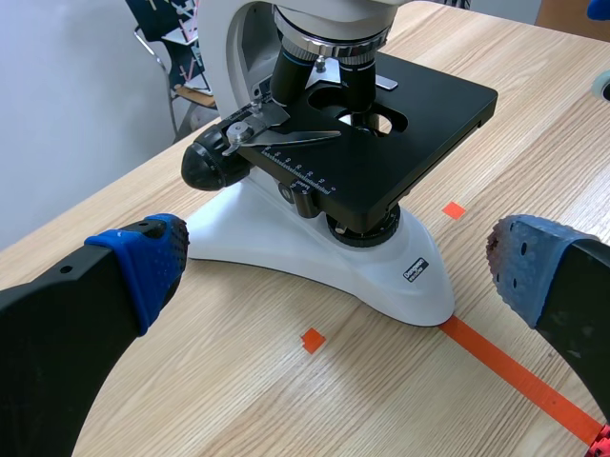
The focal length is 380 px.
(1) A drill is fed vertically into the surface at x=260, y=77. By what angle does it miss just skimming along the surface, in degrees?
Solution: 14 deg
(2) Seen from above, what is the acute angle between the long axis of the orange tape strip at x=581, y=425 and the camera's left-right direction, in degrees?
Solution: 49 deg
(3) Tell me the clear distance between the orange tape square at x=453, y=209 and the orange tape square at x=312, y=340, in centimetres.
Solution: 19.5 cm
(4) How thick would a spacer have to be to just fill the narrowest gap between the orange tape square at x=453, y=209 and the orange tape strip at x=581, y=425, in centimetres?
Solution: 12.1 cm
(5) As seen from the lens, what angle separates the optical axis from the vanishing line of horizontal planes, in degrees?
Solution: 50 deg
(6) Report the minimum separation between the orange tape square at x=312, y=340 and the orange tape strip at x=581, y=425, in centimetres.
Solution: 10.6 cm
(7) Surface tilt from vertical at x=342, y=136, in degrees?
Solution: 88 deg
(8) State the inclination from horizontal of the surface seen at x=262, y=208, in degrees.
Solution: 26 deg
